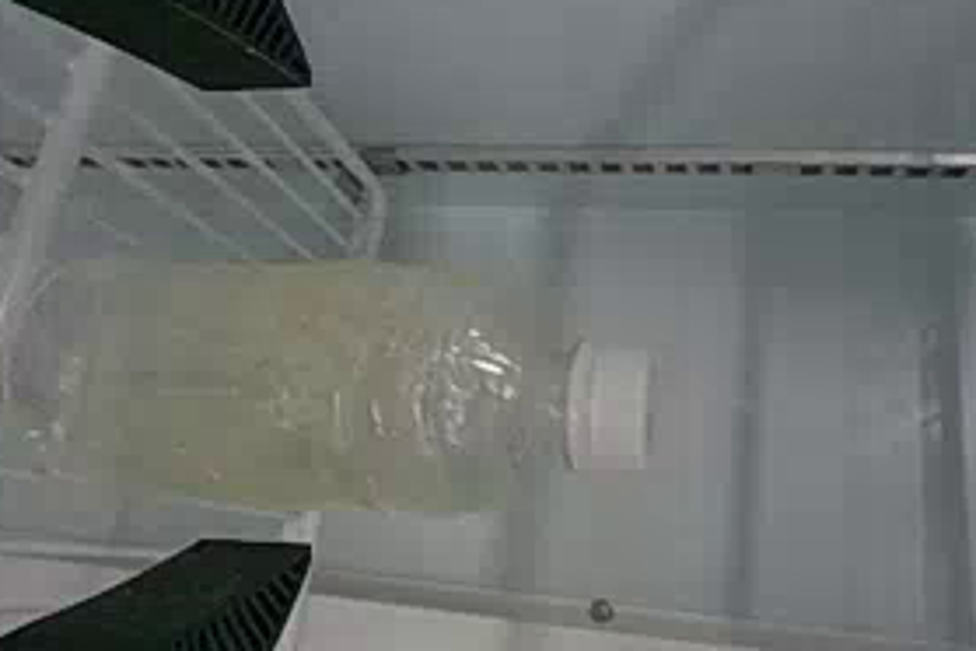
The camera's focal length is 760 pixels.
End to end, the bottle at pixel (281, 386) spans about 15.1 cm.
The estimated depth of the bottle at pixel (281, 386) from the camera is 16.6 cm.
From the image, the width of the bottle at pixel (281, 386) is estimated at 5.6 cm.
